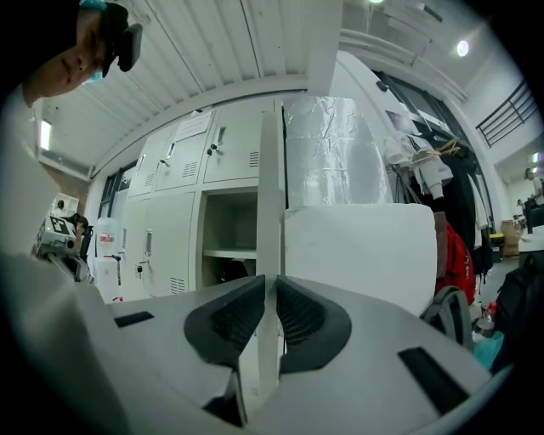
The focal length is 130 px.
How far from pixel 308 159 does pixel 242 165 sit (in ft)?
0.724

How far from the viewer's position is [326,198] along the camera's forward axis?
0.380m

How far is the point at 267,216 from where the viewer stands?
0.365ft

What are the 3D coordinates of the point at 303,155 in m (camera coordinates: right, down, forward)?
(0.104, -0.200, 0.395)

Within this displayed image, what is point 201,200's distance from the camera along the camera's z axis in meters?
0.413

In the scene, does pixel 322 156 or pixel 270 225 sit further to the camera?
pixel 322 156

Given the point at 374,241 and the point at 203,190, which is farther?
the point at 203,190

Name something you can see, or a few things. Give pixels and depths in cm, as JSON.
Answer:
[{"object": "locker door", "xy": [269, 196], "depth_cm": 11.4}]

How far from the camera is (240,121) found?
0.464 metres

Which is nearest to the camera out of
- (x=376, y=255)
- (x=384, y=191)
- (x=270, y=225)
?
(x=270, y=225)

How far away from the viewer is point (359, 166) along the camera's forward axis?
0.377 metres

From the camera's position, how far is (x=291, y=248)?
11.97 inches

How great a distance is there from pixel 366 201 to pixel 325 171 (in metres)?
0.177

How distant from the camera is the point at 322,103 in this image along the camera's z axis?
0.419 m

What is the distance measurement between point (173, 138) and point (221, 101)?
1.103 m

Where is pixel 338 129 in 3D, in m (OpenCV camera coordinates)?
(0.250, -0.324, 0.399)

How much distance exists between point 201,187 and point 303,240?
38.9 cm

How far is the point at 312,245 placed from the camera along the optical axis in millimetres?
298
